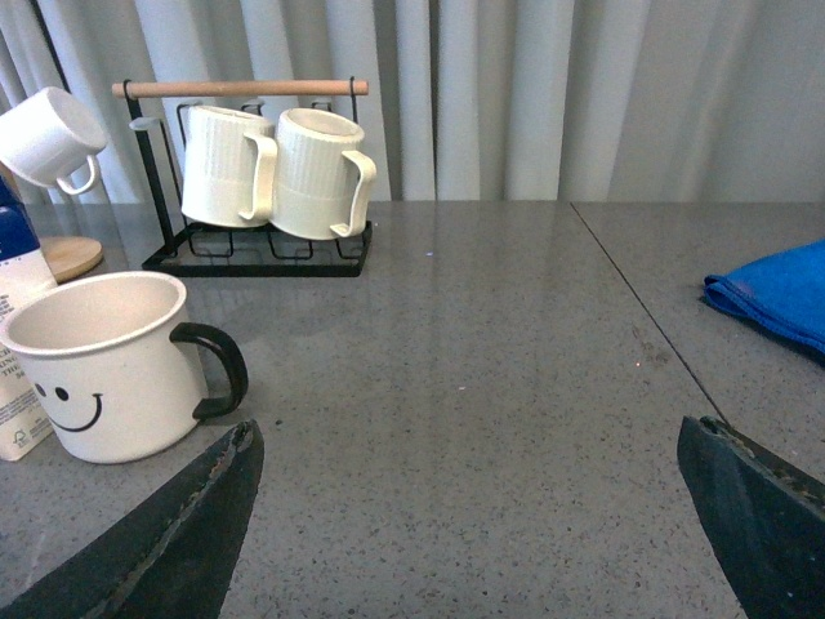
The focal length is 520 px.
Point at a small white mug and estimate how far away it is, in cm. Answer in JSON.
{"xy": [230, 147], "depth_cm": 45.6}
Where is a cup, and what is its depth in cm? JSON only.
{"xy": [107, 355], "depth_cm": 26.5}
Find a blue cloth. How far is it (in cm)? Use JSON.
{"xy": [777, 290], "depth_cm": 43.8}
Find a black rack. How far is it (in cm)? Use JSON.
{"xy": [204, 250], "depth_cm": 59.3}
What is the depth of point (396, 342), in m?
0.423
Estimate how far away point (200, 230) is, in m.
0.638
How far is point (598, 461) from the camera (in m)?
0.306
